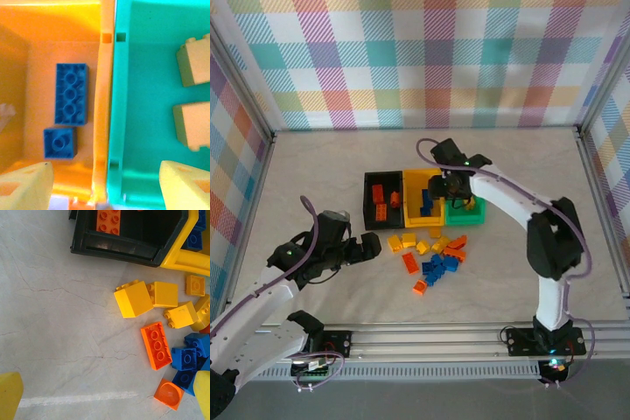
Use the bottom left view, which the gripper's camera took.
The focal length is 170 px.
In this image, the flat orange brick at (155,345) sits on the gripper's right.
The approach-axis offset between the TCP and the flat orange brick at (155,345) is 138 mm.
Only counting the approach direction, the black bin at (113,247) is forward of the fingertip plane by 147 mm.
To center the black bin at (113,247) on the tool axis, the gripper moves 8 mm to the right and 56 mm up.
